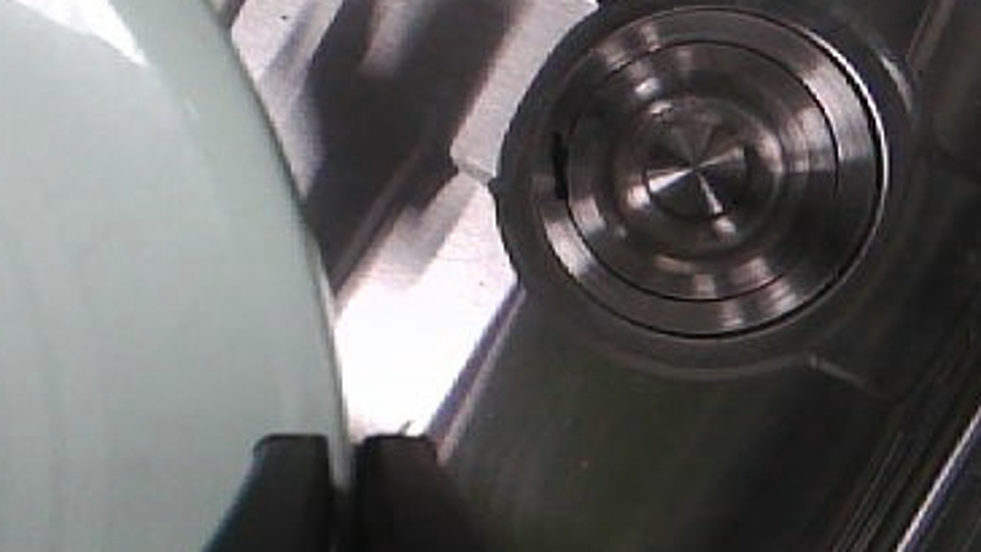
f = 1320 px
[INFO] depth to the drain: 418mm.
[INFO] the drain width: 114mm.
